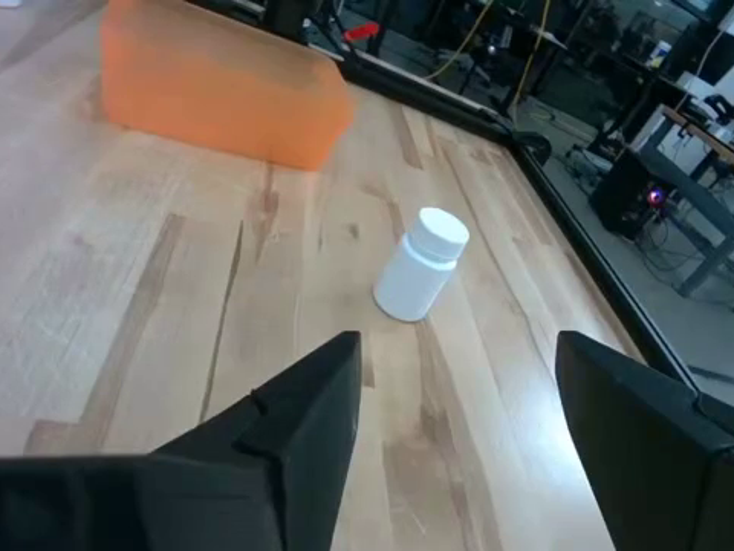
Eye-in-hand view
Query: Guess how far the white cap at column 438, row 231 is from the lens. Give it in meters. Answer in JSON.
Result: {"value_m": 0.30}
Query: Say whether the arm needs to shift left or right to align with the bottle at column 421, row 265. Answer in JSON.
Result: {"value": "left"}
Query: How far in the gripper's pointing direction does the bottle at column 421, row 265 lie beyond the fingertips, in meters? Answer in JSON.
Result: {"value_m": 0.20}
